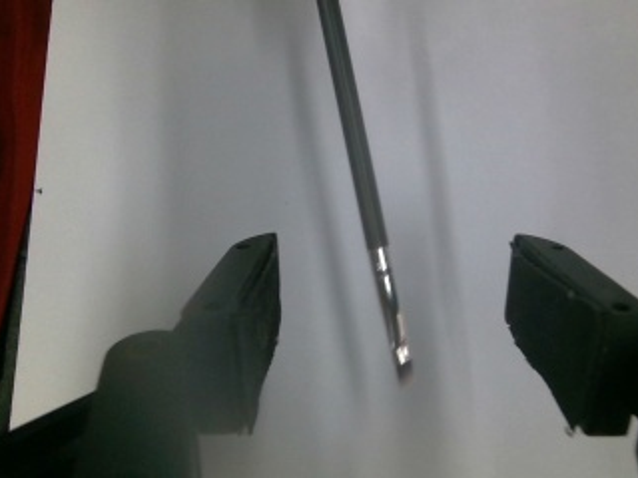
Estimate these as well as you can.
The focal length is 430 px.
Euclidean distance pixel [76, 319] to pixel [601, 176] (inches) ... 7.8
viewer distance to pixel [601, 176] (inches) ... 6.0
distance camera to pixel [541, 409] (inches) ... 5.8
